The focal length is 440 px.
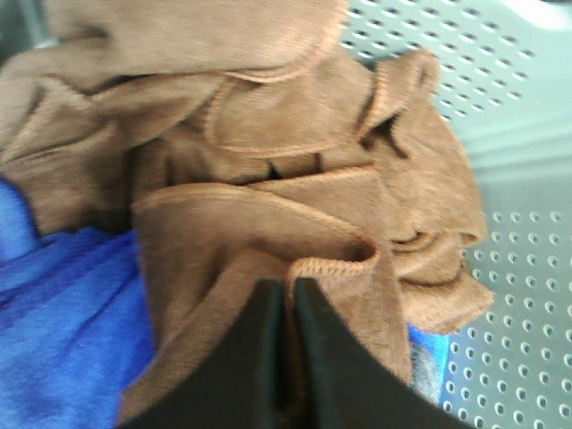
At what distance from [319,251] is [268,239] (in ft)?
0.06

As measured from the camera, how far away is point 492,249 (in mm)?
231

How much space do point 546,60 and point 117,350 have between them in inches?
7.46

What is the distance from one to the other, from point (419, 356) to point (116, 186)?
0.16m

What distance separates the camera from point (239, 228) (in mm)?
155

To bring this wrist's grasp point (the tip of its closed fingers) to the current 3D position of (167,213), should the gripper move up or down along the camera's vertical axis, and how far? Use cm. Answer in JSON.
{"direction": "up", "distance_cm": 2.6}

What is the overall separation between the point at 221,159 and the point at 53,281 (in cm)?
7.3

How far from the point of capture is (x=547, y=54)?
0.17 meters

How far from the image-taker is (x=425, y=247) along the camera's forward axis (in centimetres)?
19.7

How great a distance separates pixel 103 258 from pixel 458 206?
0.15 m

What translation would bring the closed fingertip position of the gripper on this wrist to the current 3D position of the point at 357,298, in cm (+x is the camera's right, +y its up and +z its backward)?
(2.7, -0.7, -4.3)

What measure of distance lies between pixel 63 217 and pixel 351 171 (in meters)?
0.11

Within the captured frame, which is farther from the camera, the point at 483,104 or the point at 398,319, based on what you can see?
the point at 483,104

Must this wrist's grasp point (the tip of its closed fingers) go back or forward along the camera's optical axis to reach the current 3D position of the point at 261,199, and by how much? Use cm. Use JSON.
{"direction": "forward", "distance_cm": 4.1}

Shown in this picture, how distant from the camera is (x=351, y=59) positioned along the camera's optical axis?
0.19 meters

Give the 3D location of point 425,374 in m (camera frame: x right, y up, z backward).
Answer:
(0.067, -0.086, -0.212)

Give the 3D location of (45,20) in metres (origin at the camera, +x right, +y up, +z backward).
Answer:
(-0.079, 0.058, -0.147)

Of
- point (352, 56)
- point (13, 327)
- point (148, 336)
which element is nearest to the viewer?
point (13, 327)

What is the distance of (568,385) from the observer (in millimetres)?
188

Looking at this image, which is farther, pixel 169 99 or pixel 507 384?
pixel 507 384

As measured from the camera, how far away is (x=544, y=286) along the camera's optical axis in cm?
20.5

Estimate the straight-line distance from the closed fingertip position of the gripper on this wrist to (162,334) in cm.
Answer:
4.4

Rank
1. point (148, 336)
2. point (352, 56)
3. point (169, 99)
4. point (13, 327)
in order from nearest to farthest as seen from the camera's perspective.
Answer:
1. point (13, 327)
2. point (148, 336)
3. point (169, 99)
4. point (352, 56)

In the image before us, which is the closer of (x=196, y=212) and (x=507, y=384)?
(x=196, y=212)

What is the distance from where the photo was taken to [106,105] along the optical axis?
16.4cm

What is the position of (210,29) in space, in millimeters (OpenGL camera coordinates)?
(-24, 53, -142)

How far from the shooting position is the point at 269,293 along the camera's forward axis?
105 mm
